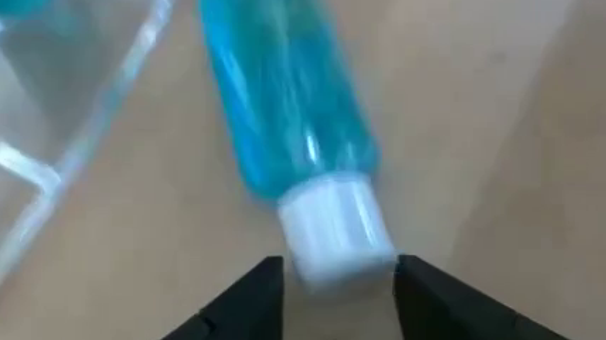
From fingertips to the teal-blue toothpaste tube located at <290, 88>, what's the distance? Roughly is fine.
0.04 meters.

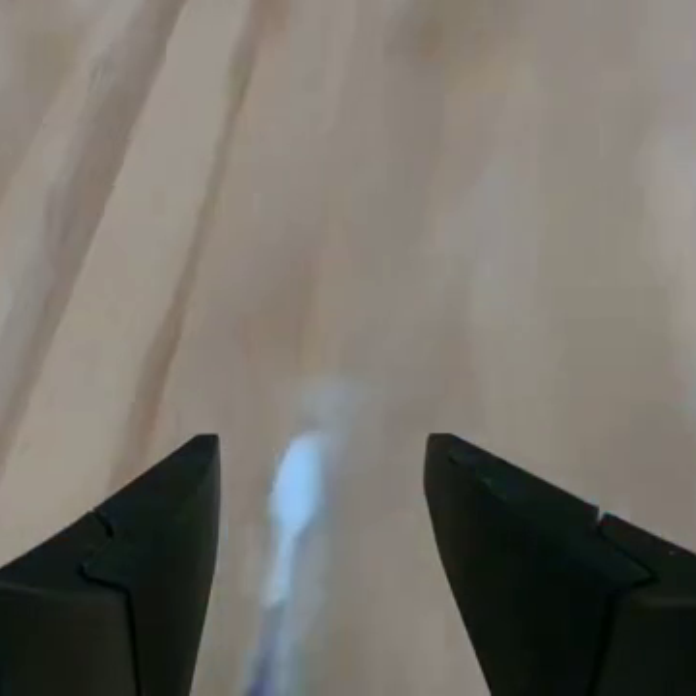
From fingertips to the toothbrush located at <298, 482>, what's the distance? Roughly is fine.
0.11 meters.

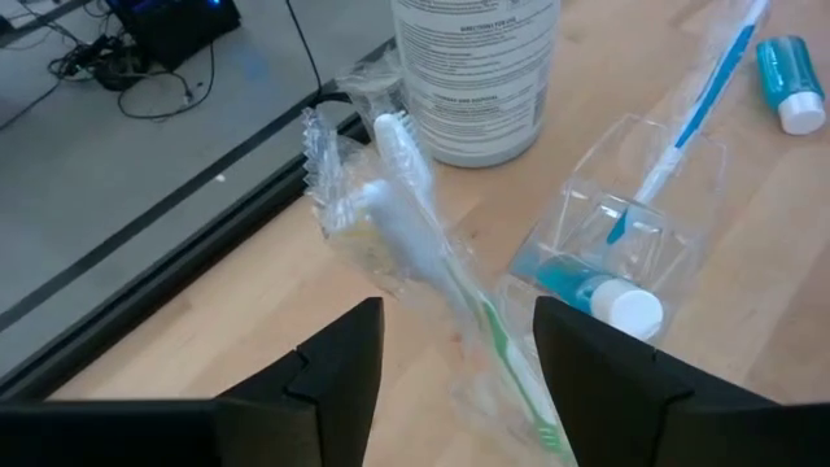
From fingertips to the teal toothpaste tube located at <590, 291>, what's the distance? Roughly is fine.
0.11 meters.

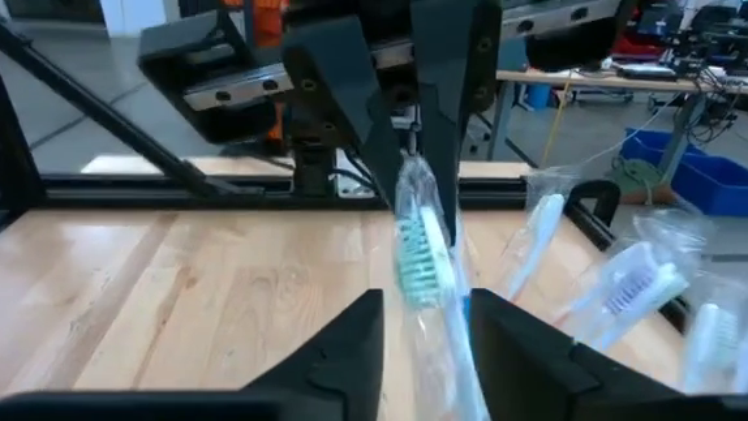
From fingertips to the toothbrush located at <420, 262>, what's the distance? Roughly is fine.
0.02 meters.

